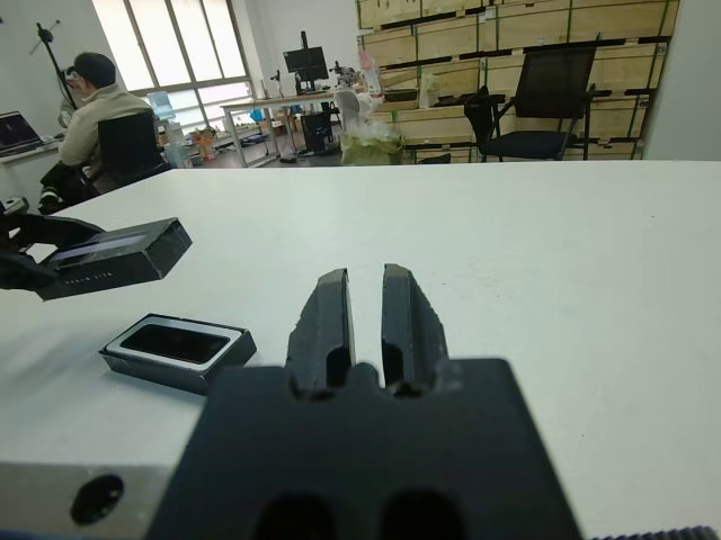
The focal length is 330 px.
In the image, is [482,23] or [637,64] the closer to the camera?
[637,64]

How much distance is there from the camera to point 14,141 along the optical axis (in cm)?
209.0

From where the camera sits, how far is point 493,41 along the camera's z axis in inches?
88.81

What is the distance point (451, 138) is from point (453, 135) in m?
0.028

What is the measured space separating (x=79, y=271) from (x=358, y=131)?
2.537 metres

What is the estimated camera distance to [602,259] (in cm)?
32.5

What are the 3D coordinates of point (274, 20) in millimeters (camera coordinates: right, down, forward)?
(-1166, -3197, 3943)

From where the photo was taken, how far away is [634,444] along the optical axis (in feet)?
0.558

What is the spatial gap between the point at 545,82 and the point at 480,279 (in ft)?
7.638

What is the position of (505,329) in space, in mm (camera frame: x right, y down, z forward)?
(102, 31, 255)

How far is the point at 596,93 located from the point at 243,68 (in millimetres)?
4491

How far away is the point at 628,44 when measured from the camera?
1932 millimetres

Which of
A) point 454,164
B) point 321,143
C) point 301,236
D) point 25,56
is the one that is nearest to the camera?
point 301,236

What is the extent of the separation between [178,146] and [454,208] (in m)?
3.843

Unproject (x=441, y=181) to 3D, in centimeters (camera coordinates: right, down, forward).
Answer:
(12.4, -19.4, 60.4)

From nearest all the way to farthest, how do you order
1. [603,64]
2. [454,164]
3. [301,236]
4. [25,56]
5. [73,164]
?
[301,236], [454,164], [73,164], [603,64], [25,56]

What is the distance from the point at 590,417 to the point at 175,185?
96.4cm

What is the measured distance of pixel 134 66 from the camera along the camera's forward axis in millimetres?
3459

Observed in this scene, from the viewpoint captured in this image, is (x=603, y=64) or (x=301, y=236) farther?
(x=603, y=64)

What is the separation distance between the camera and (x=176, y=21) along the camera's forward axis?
3.781 m

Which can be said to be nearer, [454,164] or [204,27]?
[454,164]

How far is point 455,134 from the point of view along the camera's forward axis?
96.72 inches

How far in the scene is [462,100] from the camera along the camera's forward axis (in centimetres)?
243.4
